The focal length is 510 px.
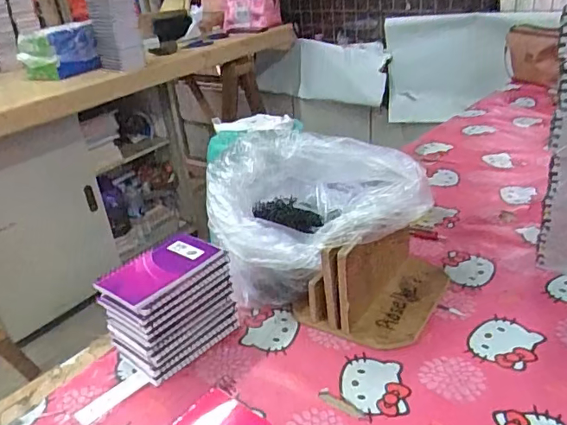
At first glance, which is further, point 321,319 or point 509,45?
point 509,45

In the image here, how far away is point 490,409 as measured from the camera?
0.511 m

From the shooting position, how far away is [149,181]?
2081 millimetres

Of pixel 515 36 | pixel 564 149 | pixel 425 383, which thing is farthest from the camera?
pixel 515 36

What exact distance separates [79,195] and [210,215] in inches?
48.46

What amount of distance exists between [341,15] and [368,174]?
1637mm

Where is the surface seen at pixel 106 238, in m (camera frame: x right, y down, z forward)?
(-0.632, 0.094, 1.821)

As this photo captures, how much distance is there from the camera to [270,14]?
7.046ft

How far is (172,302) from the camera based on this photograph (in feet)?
1.868

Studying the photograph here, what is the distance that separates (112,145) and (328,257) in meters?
1.553

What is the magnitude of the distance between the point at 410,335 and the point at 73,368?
415mm

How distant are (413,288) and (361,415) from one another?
0.680ft

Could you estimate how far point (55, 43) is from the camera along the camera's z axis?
1.577 metres

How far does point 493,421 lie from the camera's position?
50.0cm

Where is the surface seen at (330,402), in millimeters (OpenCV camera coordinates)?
(50, 201, 538)

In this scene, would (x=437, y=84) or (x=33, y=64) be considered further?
(x=437, y=84)

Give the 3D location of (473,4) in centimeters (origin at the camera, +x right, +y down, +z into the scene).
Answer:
(64.0, -70.1, 171.8)

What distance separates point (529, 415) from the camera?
1.632 feet

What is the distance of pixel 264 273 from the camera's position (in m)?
0.688

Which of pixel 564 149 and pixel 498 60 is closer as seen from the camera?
pixel 564 149

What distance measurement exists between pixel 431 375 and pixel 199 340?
276mm

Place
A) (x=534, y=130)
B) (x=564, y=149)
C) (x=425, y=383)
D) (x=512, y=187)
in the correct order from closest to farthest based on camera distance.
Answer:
(x=425, y=383) < (x=564, y=149) < (x=512, y=187) < (x=534, y=130)

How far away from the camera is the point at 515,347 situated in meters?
0.584
